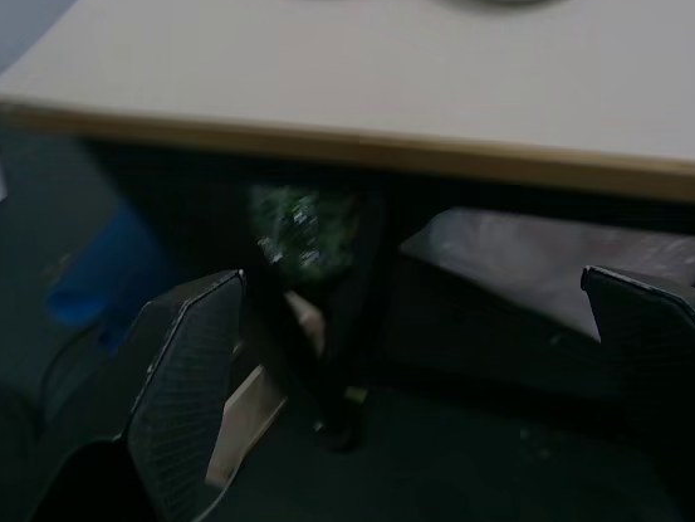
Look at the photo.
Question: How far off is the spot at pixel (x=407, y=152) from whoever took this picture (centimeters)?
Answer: about 21.1 centimetres

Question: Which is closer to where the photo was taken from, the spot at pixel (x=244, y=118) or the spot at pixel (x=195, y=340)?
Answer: the spot at pixel (x=195, y=340)

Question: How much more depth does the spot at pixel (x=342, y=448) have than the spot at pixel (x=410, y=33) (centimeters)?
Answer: about 67.6 centimetres

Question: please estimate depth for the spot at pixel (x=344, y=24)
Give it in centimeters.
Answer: about 24.4 centimetres

